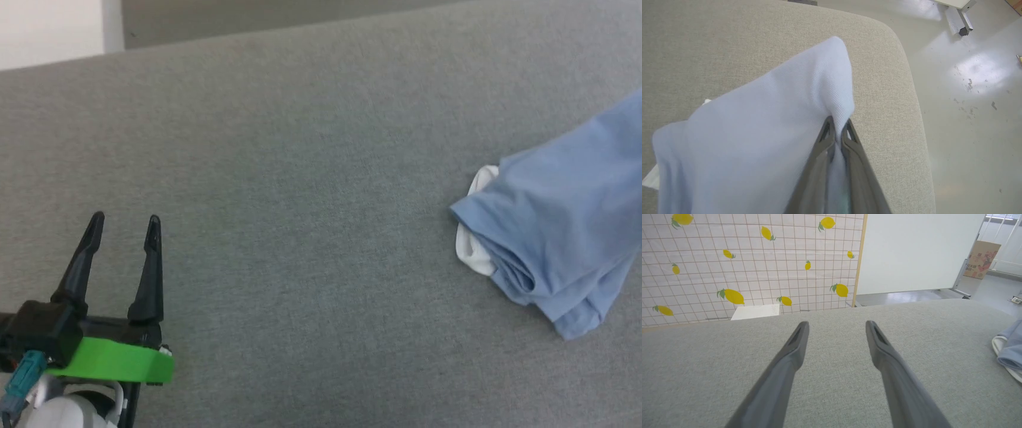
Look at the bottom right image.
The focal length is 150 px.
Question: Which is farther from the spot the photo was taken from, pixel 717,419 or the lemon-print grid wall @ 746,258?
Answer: the lemon-print grid wall @ 746,258

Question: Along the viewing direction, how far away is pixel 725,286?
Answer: 72.2cm

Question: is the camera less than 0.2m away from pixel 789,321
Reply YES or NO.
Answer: NO

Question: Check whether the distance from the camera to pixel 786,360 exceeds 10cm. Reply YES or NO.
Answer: NO

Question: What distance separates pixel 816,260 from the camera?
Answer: 77.5cm

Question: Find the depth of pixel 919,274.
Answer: 123.9cm

